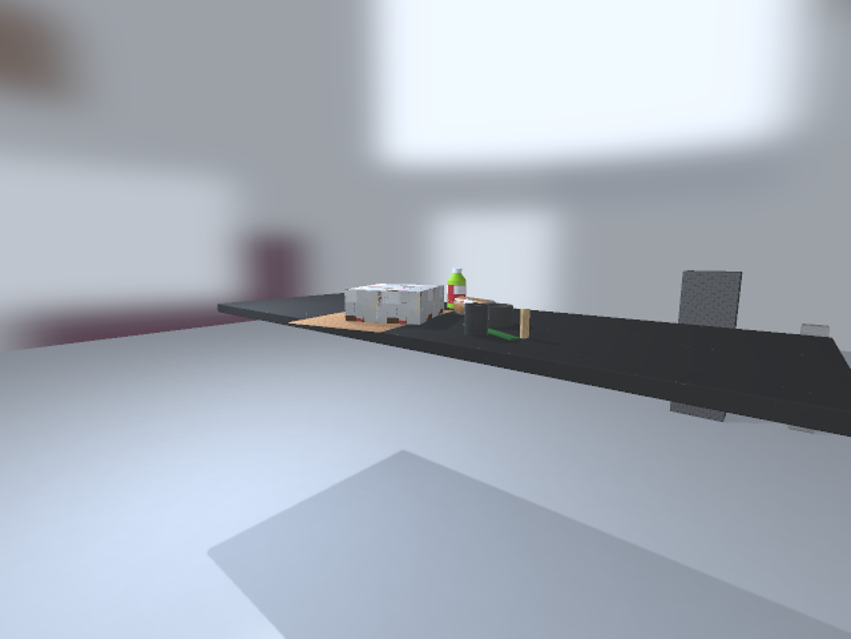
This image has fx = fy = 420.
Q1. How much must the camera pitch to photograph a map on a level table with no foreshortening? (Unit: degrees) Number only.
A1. 81

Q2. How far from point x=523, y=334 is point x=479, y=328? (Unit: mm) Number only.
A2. 91

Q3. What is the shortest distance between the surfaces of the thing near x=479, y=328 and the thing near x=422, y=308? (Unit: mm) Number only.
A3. 148

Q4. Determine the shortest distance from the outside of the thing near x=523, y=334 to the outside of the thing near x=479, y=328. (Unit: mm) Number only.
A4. 70

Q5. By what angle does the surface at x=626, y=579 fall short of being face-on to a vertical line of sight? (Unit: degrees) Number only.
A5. 0

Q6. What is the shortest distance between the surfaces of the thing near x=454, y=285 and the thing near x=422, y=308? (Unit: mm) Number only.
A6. 109

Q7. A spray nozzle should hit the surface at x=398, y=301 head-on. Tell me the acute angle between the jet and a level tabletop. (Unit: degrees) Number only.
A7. 0

